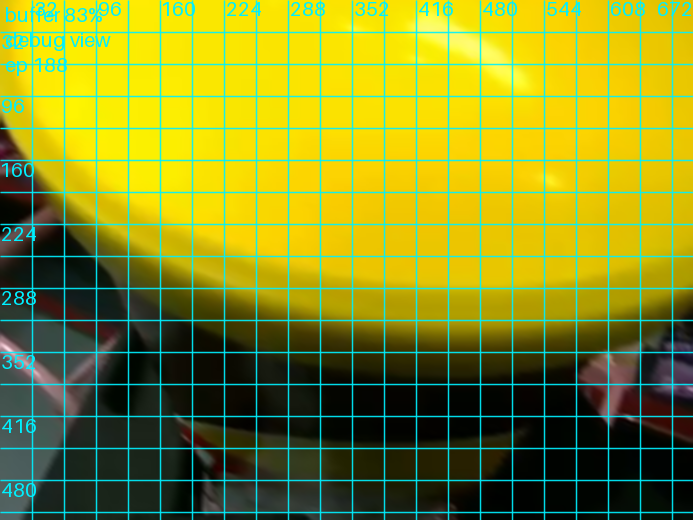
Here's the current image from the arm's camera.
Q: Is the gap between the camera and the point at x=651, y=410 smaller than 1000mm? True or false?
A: true
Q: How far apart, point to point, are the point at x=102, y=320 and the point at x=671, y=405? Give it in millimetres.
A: roughly 1424mm
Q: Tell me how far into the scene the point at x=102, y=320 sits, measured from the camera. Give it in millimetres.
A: roughly 1686mm
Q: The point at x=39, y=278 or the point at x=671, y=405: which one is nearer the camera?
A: the point at x=671, y=405
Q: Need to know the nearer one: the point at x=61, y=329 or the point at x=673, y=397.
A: the point at x=673, y=397
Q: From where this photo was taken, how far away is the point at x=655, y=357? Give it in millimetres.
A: roughly 876mm
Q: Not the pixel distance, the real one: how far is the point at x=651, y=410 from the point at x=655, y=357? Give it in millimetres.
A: roughly 76mm
